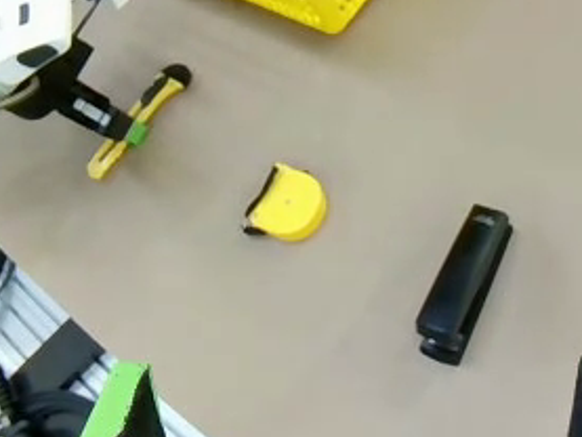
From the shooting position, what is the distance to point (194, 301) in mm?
653

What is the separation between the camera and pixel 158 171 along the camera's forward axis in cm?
72.3

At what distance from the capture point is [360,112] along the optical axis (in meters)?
0.675

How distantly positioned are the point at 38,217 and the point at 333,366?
35.2 cm

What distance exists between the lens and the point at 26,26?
559mm

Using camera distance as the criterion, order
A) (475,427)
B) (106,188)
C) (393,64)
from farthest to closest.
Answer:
(106,188)
(393,64)
(475,427)

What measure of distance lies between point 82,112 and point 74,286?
0.542 feet

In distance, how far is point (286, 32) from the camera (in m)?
0.743

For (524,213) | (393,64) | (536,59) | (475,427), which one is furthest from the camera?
(393,64)

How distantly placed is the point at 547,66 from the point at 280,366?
343mm

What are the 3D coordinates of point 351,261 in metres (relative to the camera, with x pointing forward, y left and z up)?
(0.619, -0.049, -0.035)

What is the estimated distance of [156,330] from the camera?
65.5 cm

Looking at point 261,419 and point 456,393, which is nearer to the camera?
point 456,393

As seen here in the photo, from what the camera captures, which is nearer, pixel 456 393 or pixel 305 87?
pixel 456 393

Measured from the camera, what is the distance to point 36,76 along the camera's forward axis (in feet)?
1.972

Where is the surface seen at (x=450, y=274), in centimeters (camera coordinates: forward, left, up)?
(54.4, -11.5, -4.1)

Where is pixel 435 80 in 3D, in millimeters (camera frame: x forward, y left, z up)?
(663, -129, 122)

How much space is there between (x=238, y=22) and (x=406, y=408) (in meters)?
0.430

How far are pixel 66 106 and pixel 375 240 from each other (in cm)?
29.3

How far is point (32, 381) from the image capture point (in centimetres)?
83.6

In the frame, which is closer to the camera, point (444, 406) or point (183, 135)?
point (444, 406)

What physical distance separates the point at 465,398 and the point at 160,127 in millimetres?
395

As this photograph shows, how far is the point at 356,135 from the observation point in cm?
66.8
